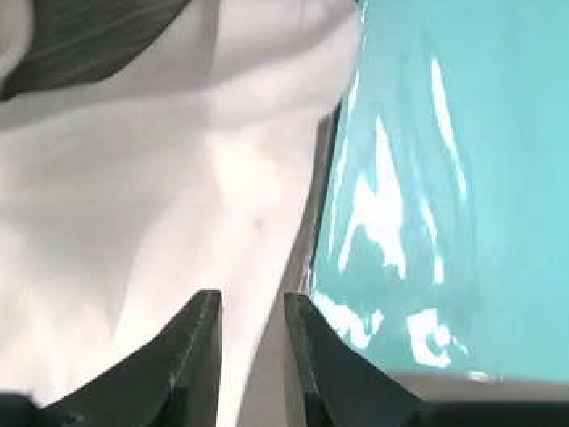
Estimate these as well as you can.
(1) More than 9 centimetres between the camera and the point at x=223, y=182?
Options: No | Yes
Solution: Yes
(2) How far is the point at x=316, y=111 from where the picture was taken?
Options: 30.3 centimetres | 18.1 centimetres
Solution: 18.1 centimetres
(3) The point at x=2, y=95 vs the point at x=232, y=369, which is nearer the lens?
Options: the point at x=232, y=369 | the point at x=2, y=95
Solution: the point at x=2, y=95
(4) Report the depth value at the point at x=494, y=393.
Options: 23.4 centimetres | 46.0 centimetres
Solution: 23.4 centimetres
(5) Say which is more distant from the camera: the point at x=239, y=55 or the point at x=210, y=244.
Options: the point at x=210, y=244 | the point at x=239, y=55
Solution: the point at x=210, y=244
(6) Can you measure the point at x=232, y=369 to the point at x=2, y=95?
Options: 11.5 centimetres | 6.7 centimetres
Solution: 11.5 centimetres
